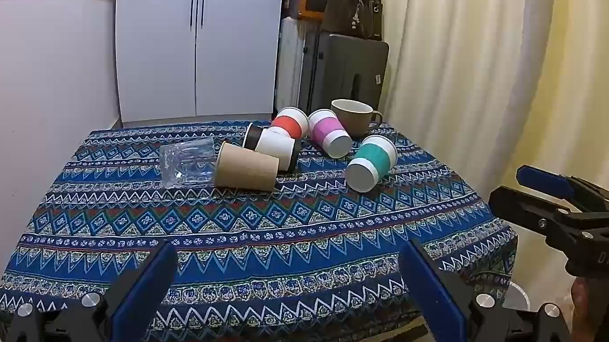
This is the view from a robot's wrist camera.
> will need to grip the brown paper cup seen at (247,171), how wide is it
approximately 58 millimetres
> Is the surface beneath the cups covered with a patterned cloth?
Yes, a patterned cloth covers the surface beneath the cups.
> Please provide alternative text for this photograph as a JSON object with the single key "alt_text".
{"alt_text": "Several cups on a blue patterned cloth, with parts of robotic grippers at the edges of the view and pale curtains behind."}
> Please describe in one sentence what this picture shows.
The picture shows several cups and a clear plastic item on a blue patterned cloth, with dark gripper parts in the foreground and a white cupboard, a suitcase and pale curtains in the background.
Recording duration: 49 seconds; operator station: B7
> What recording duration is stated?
49 seconds
